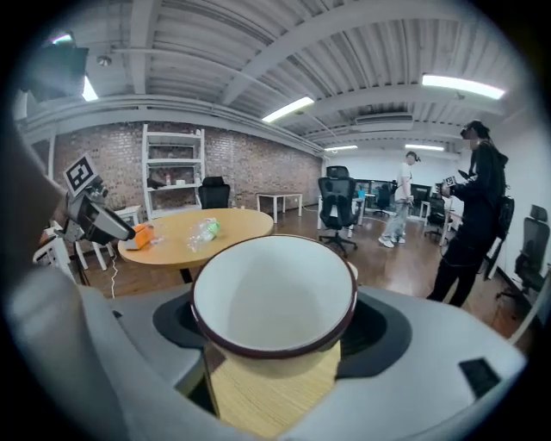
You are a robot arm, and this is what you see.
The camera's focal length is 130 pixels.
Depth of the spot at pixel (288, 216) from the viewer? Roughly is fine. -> 4.0 meters.
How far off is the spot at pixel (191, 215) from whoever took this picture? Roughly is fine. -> 1.0 meters.
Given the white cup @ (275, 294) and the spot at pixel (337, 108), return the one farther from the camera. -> The spot at pixel (337, 108).
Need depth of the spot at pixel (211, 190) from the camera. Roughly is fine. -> 1.9 meters.
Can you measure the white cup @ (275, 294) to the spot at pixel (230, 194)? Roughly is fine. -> 3.4 meters.
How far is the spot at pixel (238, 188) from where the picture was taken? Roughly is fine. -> 3.3 meters.
